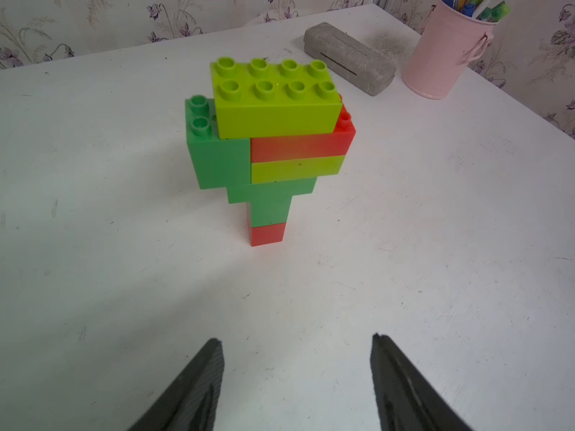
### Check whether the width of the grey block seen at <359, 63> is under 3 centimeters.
no

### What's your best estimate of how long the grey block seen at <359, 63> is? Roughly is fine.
17 centimeters

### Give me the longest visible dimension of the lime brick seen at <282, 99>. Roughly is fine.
6 centimeters

